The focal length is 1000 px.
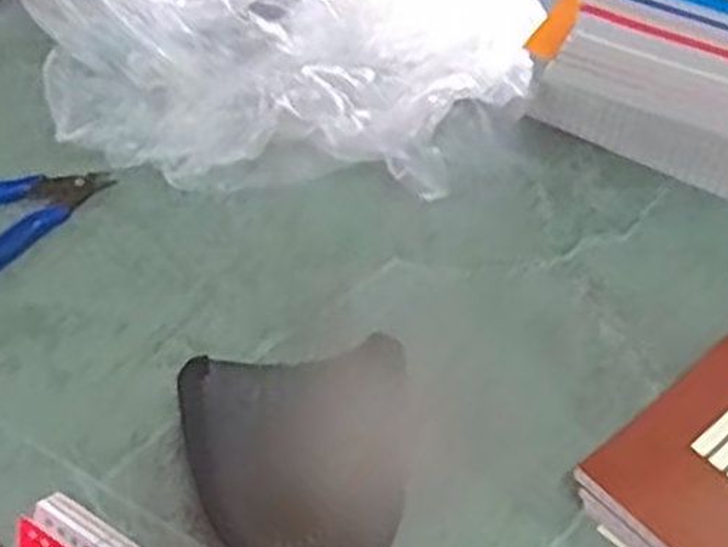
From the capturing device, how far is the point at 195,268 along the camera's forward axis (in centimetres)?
52.6

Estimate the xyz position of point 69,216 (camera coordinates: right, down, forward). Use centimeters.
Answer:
(-15.9, -3.0, 54.8)

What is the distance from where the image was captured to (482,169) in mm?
570

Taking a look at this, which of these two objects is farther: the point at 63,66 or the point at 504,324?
the point at 63,66

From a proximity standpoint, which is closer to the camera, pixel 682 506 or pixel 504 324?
pixel 682 506

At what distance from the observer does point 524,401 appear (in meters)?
0.469

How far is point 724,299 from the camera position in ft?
1.638

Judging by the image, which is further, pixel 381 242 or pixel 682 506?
pixel 381 242

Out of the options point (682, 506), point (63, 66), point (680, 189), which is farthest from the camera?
point (63, 66)

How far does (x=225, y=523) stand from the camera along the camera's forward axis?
1.354ft

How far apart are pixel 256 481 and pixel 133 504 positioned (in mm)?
59

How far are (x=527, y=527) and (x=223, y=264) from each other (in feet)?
0.690

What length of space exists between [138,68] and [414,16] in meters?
0.174

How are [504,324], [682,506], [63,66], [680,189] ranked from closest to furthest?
[682,506], [504,324], [680,189], [63,66]

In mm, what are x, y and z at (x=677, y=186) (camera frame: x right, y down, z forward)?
(176, -48, 559)

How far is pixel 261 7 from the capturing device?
573mm

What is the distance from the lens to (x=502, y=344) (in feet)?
1.620

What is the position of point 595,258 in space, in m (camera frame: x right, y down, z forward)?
(0.123, -0.008, 0.528)

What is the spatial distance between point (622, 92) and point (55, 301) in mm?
317

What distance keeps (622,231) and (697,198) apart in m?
0.051

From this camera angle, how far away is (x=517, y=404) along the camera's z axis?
0.468 m

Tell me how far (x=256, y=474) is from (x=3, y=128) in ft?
0.958

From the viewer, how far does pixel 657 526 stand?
410 mm
